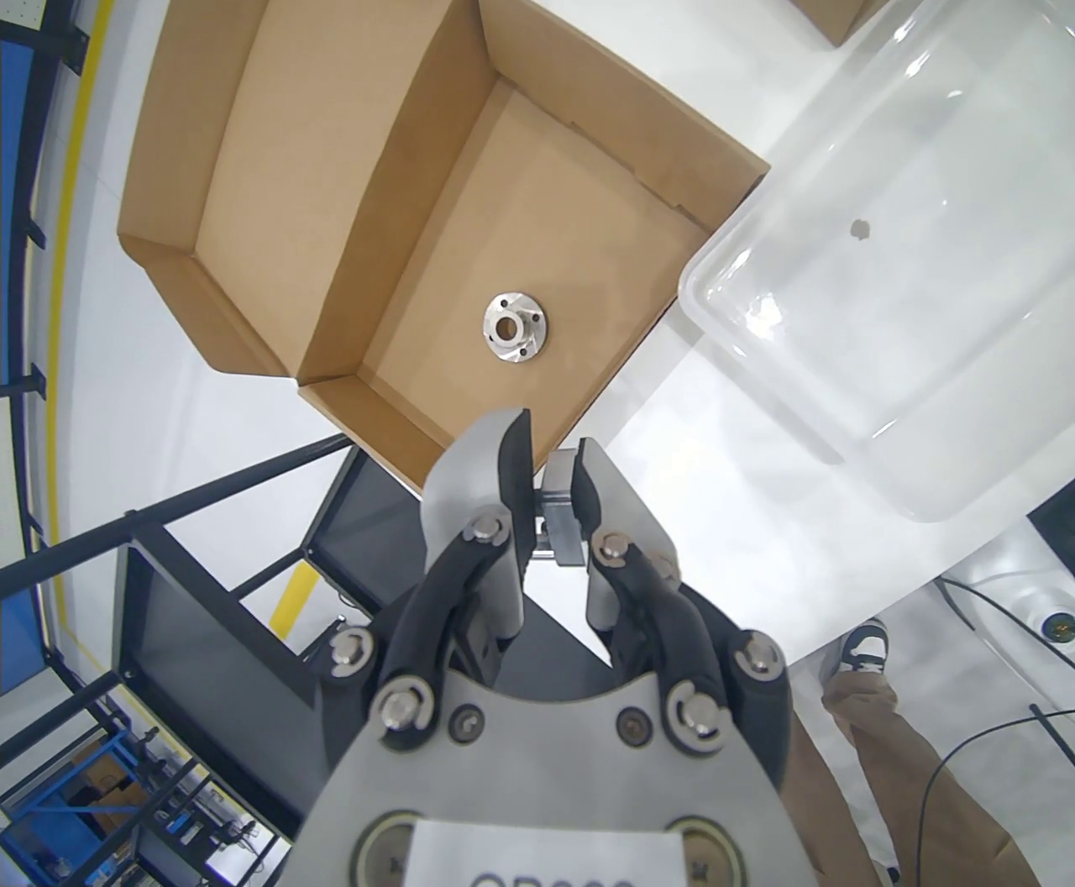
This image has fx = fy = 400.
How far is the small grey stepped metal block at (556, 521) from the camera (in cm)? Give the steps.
Real size ~ 3.7 cm
Edge pixels: (552, 453), (560, 566)
Size in the image = sqrt((560 - 552)**2 + (566 - 453)**2) = 113 px
Distance = focal length * real size / size in the image = 400 * 3.7 / 113 = 13.1 cm
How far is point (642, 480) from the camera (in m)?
0.341
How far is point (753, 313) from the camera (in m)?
0.281
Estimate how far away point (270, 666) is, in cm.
36.3
